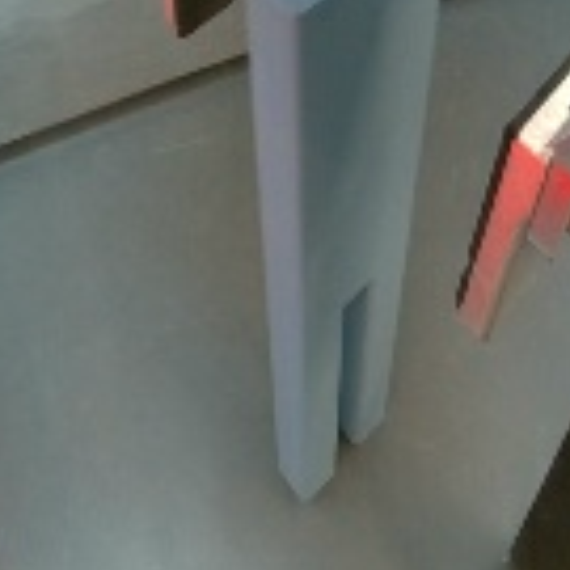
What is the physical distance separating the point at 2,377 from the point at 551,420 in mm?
206

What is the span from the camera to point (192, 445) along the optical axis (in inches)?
9.44

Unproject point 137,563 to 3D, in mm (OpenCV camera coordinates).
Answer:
(-49, 69, 221)

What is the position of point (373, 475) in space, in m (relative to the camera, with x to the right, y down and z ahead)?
(0.031, 0.050, 0.232)

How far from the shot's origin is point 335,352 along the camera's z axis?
0.612 feet

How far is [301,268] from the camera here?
0.15 metres

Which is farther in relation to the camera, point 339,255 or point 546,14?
point 546,14

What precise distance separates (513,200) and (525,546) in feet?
0.38

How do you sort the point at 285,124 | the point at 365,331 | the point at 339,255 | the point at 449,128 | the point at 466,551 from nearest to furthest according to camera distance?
the point at 285,124, the point at 339,255, the point at 365,331, the point at 466,551, the point at 449,128

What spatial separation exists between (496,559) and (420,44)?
138 millimetres

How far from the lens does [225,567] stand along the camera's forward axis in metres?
0.22

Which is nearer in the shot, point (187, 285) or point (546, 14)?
point (187, 285)

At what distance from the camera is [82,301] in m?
0.27

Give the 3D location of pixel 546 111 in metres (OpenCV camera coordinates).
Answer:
(0.046, -0.023, 0.116)

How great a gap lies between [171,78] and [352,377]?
0.16m

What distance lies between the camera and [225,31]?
12.83 inches

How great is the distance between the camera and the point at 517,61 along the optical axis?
1.082ft

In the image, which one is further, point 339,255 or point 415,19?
point 339,255

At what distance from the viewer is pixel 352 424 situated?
0.23 meters

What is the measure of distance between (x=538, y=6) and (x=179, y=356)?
9.44 inches

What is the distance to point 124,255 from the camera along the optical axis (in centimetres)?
28.1

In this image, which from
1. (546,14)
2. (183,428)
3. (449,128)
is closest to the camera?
(183,428)

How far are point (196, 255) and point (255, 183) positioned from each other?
3.9 cm
